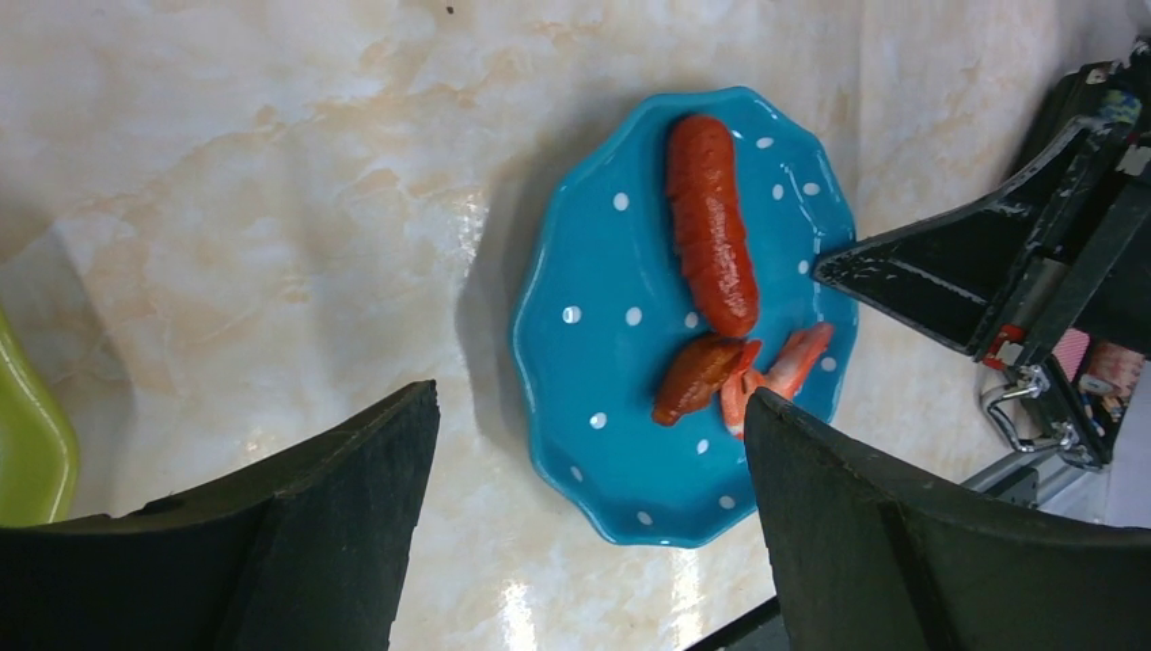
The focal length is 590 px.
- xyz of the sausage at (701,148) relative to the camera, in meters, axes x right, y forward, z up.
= (0.045, 0.225, 0.068)
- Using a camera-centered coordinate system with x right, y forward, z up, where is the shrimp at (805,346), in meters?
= (0.110, 0.293, -0.010)
